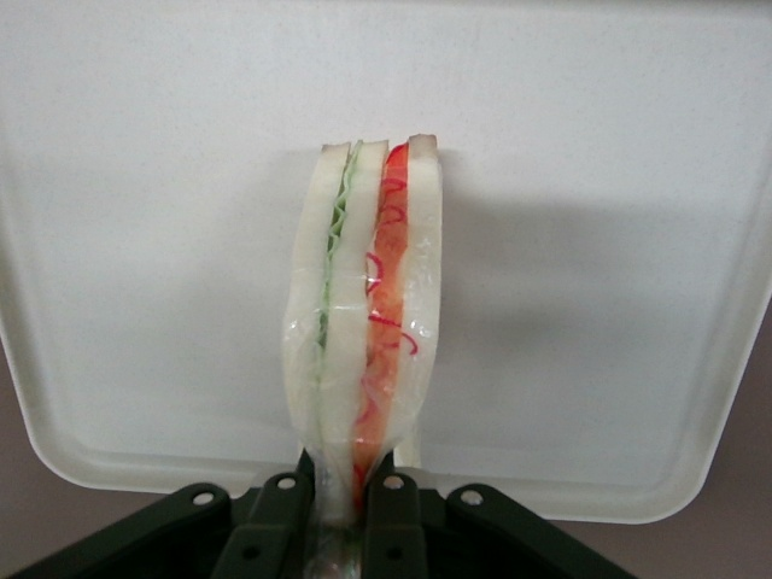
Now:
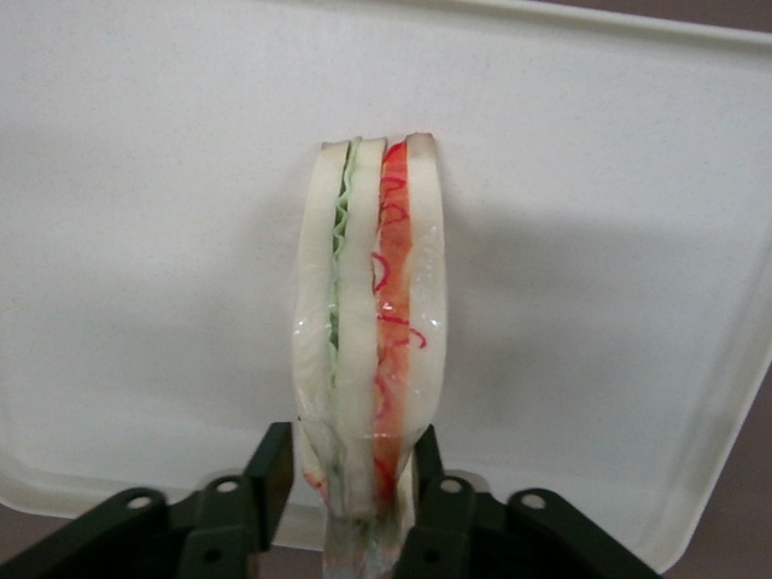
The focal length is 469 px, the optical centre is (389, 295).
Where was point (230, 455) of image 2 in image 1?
[268, 424]
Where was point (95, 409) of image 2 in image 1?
[143, 390]
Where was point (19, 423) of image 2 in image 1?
[77, 408]
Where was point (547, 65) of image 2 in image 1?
[533, 31]
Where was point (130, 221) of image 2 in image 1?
[162, 212]
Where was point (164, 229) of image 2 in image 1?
[193, 217]
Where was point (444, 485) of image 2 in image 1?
on the gripper
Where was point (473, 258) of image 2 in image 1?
[479, 220]
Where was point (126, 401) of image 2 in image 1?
[169, 380]
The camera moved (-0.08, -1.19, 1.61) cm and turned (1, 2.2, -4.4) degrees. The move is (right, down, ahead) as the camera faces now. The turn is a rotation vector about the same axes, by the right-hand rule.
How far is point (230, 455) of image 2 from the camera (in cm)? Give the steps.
In image 1: (268, 424)
Lens distortion: small
With the camera's turn undone = (268, 424) rotated by (-1, -2.2, 4.4) degrees = (238, 424)
Parallax in y = 424 − 455 = -31 px
Pixels from centre = 424 − 295 = 129 px
Depth = (focal length × move down − pixels from centre × move ahead) ÷ parallax = (469 × (-1.19) − 129 × 1.61) ÷ (-31) = (-558.11 − 207.69) ÷ (-31) = -765.8 ÷ (-31) = 24.7 cm
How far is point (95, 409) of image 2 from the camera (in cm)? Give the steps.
In image 1: (143, 390)
Lens distortion: small
With the camera's turn undone = (143, 390) rotated by (-1, -2.2, 4.4) degrees = (112, 380)
Parallax in y = 380 − 409 = -29 px
Pixels from centre = 380 − 295 = 85 px
Depth = (focal length × move down − pixels from centre × move ahead) ÷ parallax = (469 × (-1.19) − 85 × 1.61) ÷ (-29) = (-558.11 − 136.85) ÷ (-29) = -694.96 ÷ (-29) = 24.0 cm
